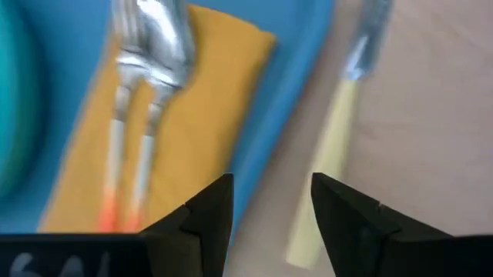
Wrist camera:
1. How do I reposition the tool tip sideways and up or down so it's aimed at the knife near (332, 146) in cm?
Right: 3.7 cm, up: 0.3 cm.
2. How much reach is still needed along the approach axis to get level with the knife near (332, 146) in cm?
3.5 cm.
